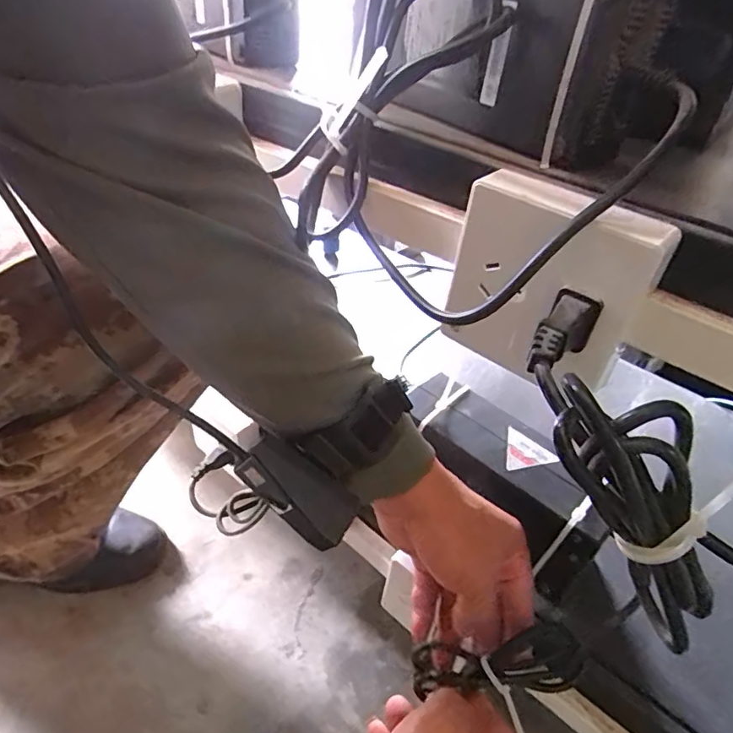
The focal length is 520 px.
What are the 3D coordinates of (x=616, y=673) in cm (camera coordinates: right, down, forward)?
(17.3, 21.2, 35.3)

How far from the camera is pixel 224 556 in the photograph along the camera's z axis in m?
0.592

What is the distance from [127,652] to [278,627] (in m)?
0.144

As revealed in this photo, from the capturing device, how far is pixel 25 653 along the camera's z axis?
494 millimetres

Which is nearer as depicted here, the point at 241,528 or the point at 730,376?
the point at 730,376

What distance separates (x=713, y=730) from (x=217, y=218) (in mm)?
434

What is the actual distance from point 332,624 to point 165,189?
0.473 meters

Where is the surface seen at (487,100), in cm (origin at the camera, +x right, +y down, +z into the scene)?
(6.4, -13.9, 27.3)

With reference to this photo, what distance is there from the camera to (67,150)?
215 mm

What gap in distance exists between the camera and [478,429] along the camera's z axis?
1.338ft

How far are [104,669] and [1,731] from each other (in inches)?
3.30

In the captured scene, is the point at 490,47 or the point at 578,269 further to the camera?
the point at 490,47

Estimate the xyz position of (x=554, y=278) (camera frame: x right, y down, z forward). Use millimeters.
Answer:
(84, -39, 231)

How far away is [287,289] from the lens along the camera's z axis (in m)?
0.266

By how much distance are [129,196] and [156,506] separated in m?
0.493

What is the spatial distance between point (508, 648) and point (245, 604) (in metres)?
0.313

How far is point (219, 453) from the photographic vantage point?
0.533 m

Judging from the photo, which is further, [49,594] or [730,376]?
[49,594]

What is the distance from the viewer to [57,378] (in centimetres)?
30.7

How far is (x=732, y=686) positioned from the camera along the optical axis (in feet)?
1.165

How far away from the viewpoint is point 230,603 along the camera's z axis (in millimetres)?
553

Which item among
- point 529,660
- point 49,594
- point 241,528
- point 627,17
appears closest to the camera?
point 627,17

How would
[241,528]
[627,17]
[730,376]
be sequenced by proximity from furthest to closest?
[241,528] → [627,17] → [730,376]
